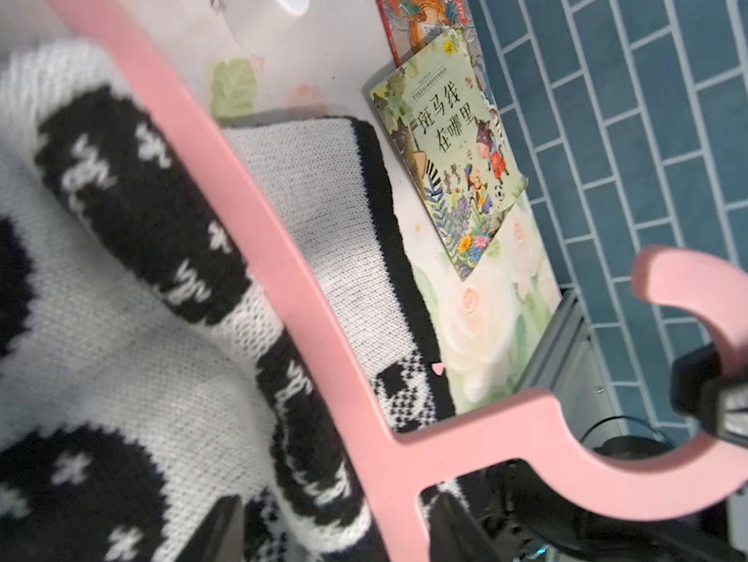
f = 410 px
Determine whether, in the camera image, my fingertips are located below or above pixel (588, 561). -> above
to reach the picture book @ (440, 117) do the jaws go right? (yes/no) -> yes
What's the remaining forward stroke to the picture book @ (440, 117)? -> 353mm
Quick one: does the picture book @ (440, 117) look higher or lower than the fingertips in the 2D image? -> higher
